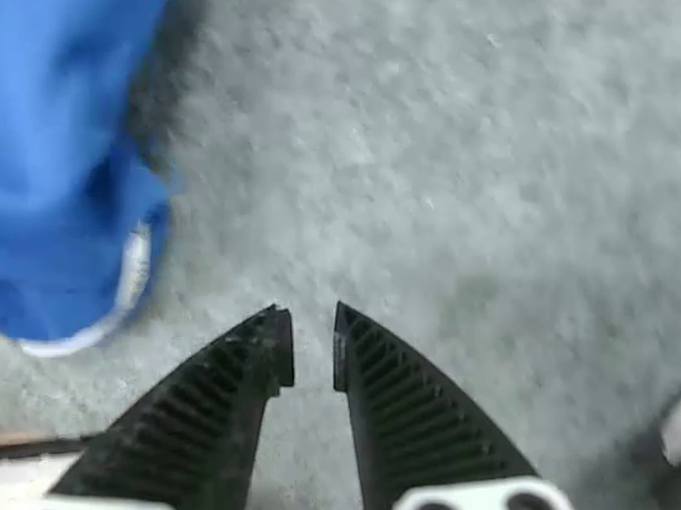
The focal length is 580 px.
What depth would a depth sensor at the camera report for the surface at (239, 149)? Around 18.9 cm.
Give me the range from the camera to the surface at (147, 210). The surface at (147, 210) sits about 18.6 cm away.
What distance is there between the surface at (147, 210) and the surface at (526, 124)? My estimate is 12.7 cm.
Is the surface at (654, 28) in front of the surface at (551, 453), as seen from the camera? yes
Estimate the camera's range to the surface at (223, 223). Close to 19.7 cm.
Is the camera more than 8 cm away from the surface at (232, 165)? yes
